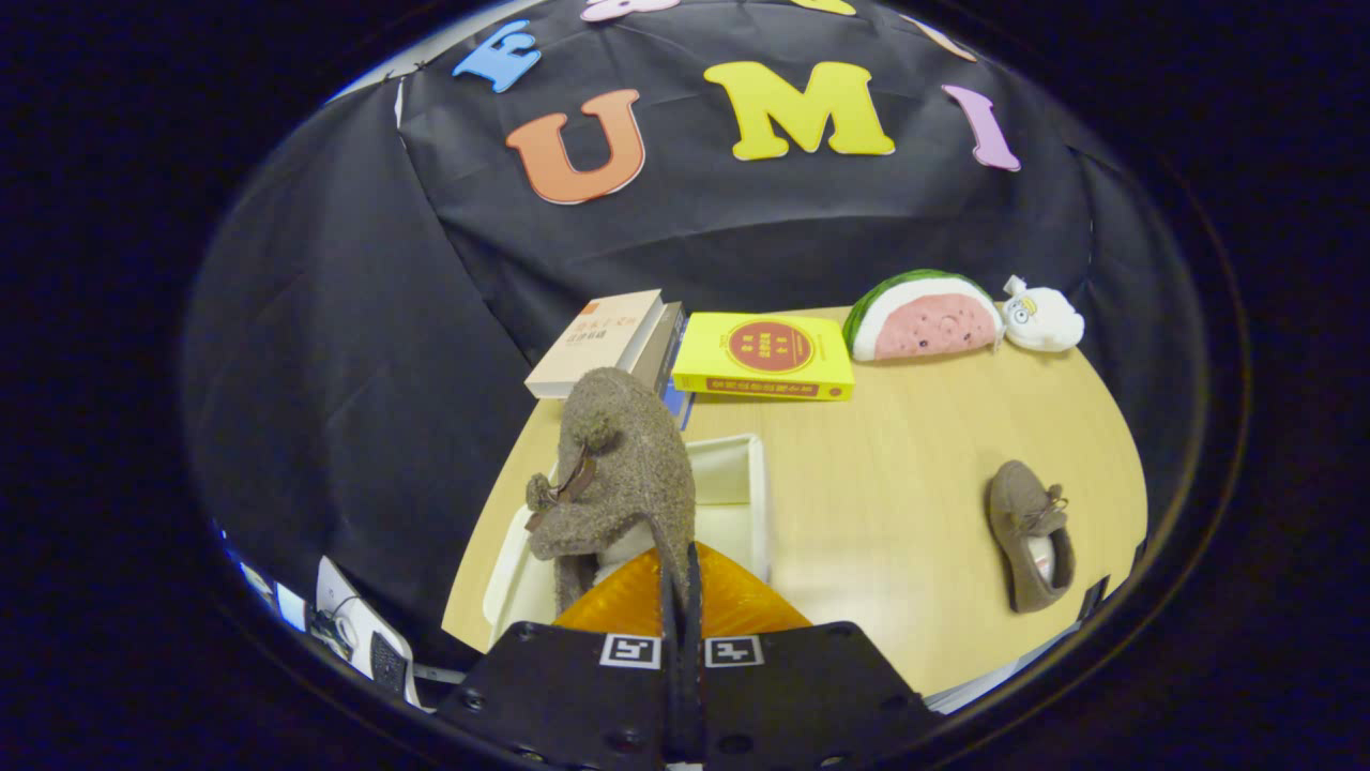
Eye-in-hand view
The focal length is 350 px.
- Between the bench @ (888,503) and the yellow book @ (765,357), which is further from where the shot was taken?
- Farther: the yellow book
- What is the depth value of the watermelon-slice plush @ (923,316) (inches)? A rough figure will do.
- About 17 inches.
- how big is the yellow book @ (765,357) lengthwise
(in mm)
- Maybe 266 millimetres.
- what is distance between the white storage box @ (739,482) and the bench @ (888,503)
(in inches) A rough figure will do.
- They're about 8 inches apart.
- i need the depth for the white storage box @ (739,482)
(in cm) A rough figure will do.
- 31 centimetres, roughly.
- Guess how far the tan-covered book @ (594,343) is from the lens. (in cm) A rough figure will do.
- That's 54 centimetres.
